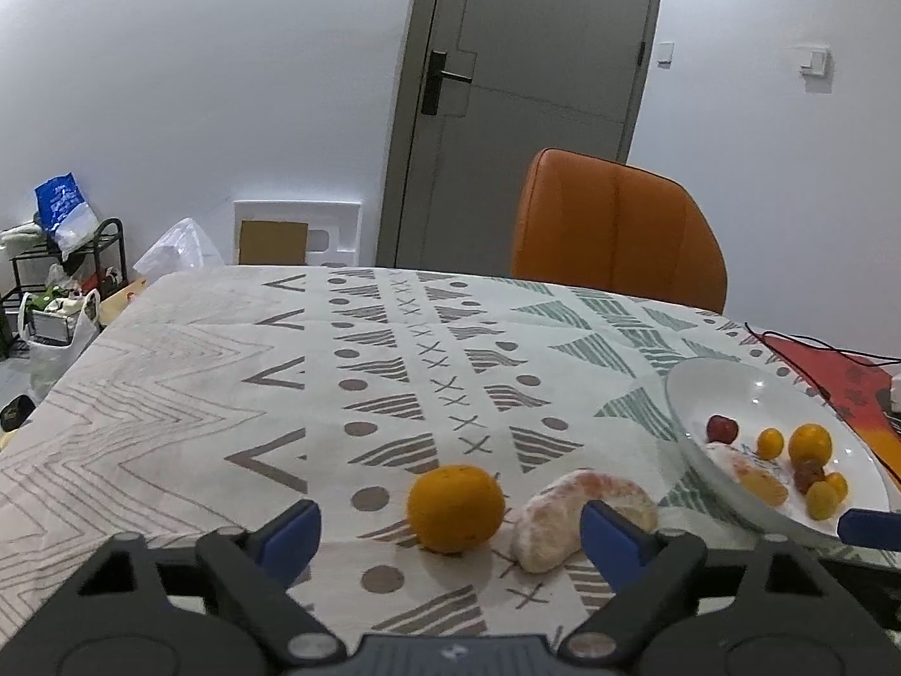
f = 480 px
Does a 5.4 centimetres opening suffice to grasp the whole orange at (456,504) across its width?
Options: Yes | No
Yes
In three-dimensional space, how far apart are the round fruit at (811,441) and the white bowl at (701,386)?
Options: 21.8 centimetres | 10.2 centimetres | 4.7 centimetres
10.2 centimetres
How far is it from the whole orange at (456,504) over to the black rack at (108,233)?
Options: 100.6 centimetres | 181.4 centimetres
181.4 centimetres
